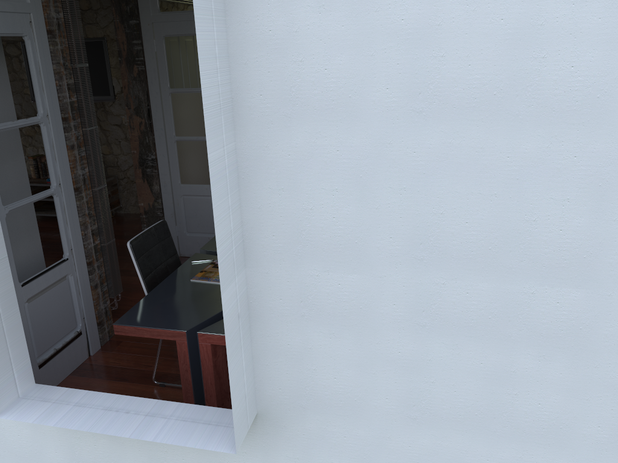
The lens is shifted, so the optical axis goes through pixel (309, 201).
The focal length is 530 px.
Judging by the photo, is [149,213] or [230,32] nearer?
[230,32]

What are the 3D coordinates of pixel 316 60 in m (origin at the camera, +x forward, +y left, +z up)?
(1.52, -0.02, 0.40)

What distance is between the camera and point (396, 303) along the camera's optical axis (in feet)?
5.51

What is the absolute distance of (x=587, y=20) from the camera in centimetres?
133

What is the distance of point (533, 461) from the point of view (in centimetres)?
172

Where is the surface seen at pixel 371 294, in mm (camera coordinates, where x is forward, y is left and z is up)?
(1691, -198, -294)

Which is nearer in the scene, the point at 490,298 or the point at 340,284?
the point at 490,298

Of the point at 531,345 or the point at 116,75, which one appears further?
the point at 116,75

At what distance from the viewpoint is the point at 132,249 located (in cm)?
303

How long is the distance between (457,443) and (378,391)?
0.31m

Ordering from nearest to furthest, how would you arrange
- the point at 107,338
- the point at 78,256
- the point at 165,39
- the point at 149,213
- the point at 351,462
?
the point at 351,462, the point at 78,256, the point at 107,338, the point at 165,39, the point at 149,213

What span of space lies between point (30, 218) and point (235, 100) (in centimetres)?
252

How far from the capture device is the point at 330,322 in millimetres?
1755

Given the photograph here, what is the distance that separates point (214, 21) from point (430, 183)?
76 centimetres

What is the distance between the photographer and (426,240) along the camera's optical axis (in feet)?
5.24

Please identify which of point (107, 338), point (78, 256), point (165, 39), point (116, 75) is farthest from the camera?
point (116, 75)

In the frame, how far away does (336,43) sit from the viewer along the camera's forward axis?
4.90ft

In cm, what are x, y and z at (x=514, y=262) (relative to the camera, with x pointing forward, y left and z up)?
(155, -60, -18)

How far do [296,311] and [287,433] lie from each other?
50 centimetres

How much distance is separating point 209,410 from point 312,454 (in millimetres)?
408

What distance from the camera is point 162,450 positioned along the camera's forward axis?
2099mm

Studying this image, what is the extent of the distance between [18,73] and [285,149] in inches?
242

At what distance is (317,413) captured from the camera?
6.15 feet
